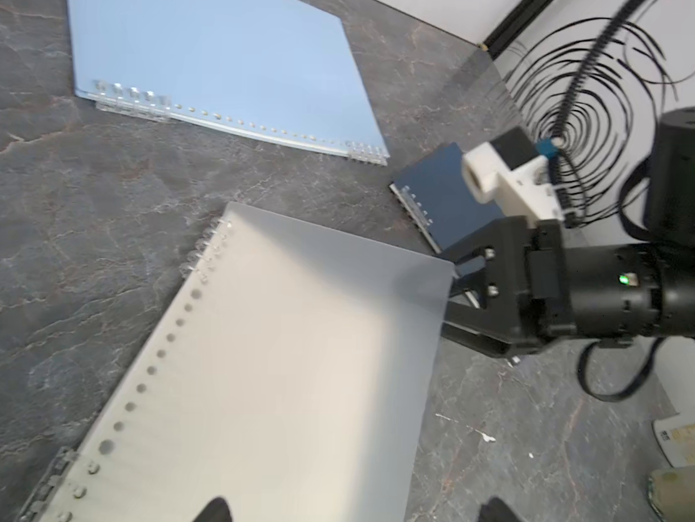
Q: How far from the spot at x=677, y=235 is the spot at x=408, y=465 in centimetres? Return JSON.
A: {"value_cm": 20.9}
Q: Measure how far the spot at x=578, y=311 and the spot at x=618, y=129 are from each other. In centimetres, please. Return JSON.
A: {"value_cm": 55.9}
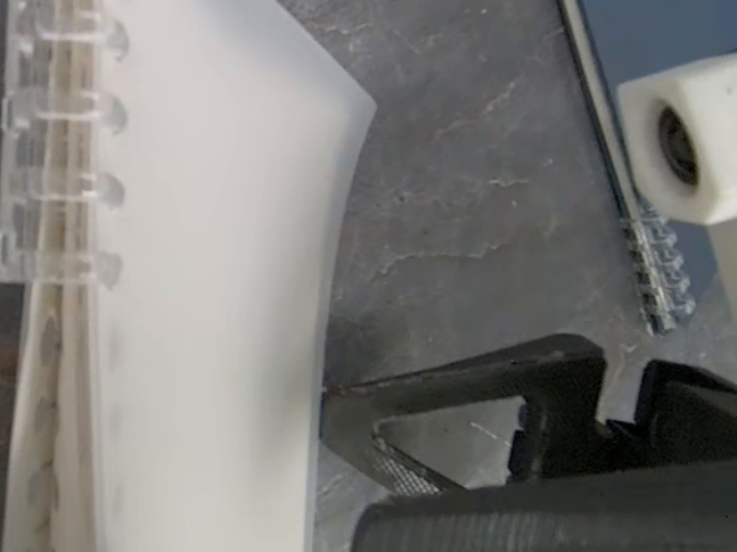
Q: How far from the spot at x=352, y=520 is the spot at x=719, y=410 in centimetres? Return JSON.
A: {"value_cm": 9.9}
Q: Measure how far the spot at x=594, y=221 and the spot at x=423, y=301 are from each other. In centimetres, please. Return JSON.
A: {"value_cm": 10.7}
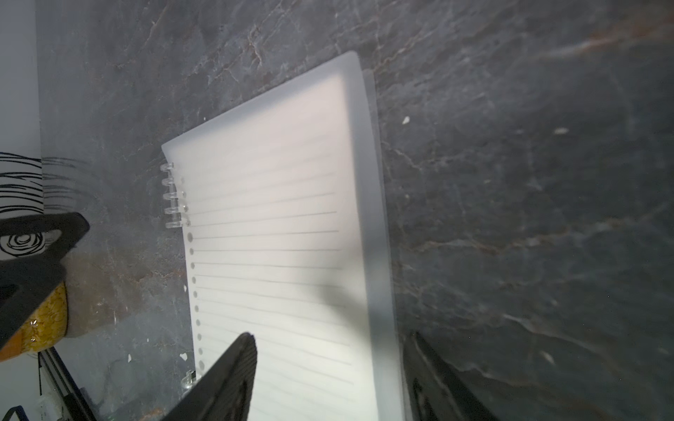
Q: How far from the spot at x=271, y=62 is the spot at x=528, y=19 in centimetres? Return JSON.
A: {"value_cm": 11.1}
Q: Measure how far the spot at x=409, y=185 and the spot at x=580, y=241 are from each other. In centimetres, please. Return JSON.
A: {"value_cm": 5.2}
